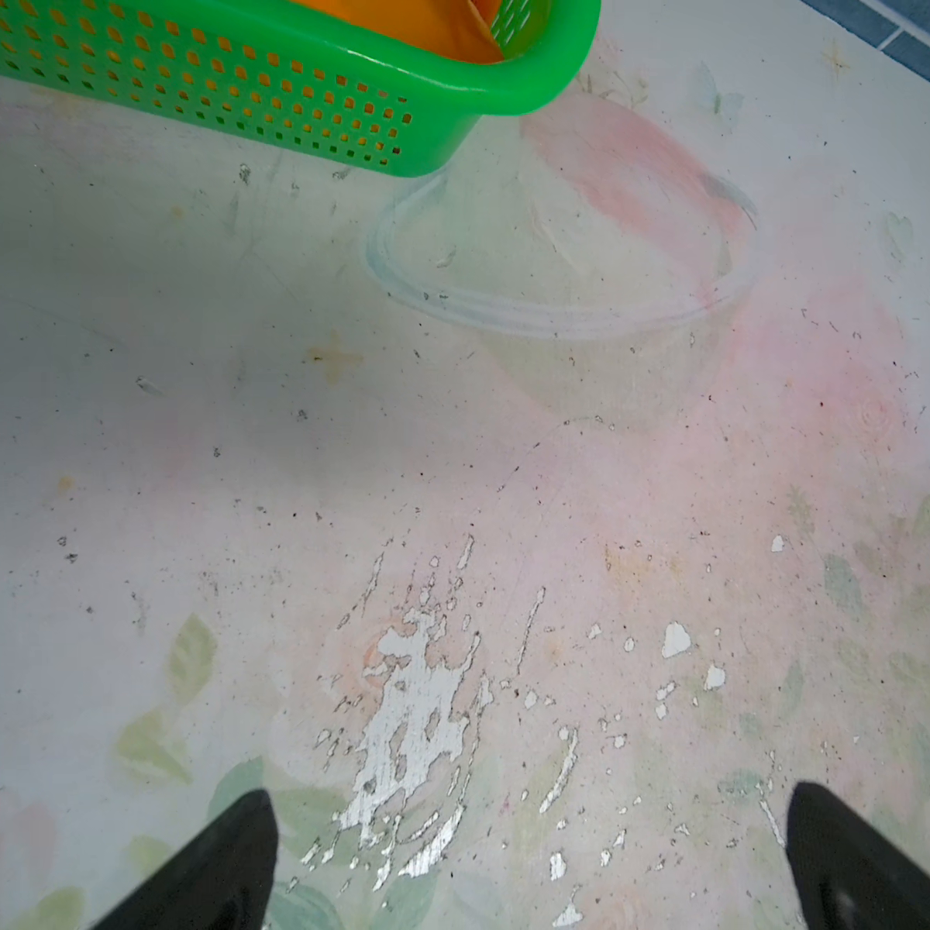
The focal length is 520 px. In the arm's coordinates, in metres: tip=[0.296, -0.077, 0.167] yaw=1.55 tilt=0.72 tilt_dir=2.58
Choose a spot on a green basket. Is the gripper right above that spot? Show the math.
Green basket: pixel (257, 69)
Going straight down, the gripper lands at: (379, 668)
Gap right in the image ≈ -0.059 m
Gap up in the image ≈ 0.206 m
Image right, in the arm's axes = (cos(yaw), sin(yaw)) = (cos(1.55), sin(1.55)) = (0.021, 1.000)
Image up, in the arm's axes = (-sin(yaw), cos(yaw)) = (-1.000, 0.021)
Move = gap right · image right + gap up · image up = -0.059 · (0.021, 1.000) + 0.206 · (-1.000, 0.021) = (-0.207, -0.055) m
Goal = tip + move = (0.296, -0.077) + (-0.207, -0.055) = (0.089, -0.132) m
Distance to move = √((-0.207)² + (-0.055)²) = 0.214 m
Lined up (within 0.02 m)? 0.214 ≥ 0.02, so no
